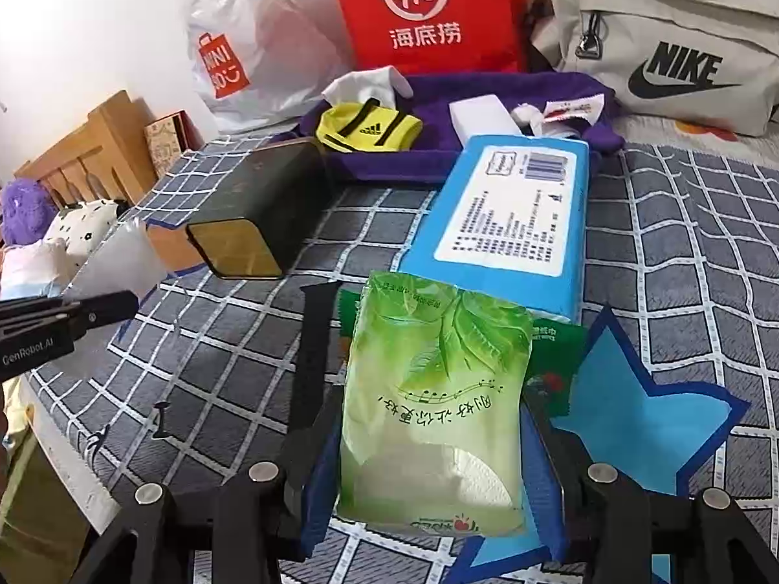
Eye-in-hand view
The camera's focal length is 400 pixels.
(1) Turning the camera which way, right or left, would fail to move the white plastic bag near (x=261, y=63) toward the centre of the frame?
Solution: Right
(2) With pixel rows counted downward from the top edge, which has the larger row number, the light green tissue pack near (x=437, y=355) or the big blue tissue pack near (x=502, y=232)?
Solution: The light green tissue pack
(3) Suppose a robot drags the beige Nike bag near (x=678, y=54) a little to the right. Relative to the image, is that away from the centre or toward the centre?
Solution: Away from the centre
